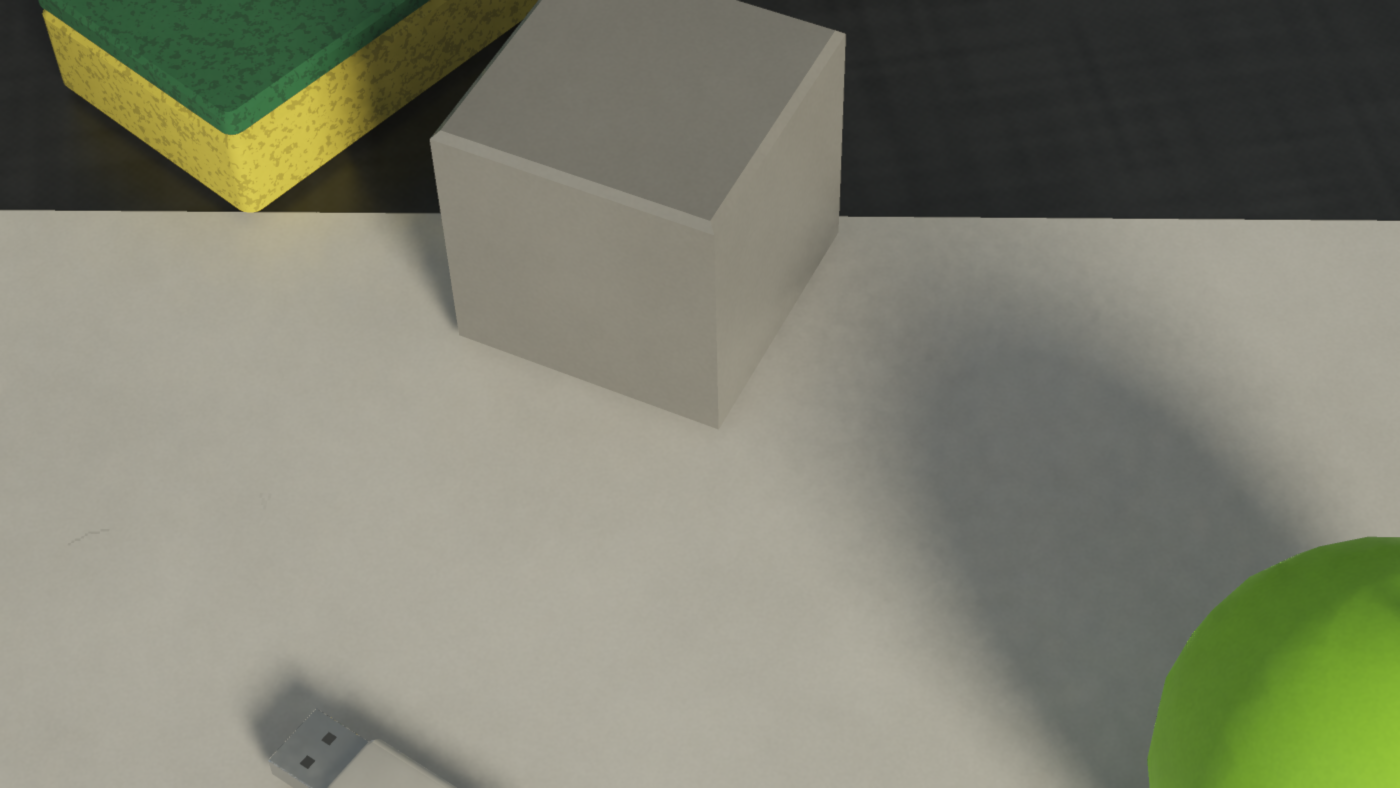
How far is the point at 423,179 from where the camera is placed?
47.2cm

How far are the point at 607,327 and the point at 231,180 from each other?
0.089 metres

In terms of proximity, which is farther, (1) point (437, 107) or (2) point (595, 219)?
(1) point (437, 107)

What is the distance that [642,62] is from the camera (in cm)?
41.3

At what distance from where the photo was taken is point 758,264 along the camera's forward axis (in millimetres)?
417

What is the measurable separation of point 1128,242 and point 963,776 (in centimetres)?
12.4

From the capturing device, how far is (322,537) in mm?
416

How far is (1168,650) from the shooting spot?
0.398m

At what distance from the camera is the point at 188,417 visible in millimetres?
434

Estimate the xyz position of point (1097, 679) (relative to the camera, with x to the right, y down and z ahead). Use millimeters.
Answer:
(66, 47, 394)

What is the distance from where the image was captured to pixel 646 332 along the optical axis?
416 millimetres

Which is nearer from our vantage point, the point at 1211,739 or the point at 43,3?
the point at 1211,739

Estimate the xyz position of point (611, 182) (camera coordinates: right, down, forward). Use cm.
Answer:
(-1.5, -3.5, 39.5)

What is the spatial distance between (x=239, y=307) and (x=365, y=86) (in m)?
0.053

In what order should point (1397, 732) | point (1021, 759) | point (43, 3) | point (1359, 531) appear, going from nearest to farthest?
point (1397, 732) < point (1021, 759) < point (1359, 531) < point (43, 3)

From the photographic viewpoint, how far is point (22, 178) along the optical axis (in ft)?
1.557

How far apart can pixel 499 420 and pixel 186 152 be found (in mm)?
89

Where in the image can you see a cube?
[644,192]
